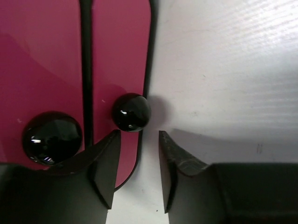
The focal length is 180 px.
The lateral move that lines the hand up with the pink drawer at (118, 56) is 1.3 cm left.
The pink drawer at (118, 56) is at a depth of 12.2 cm.
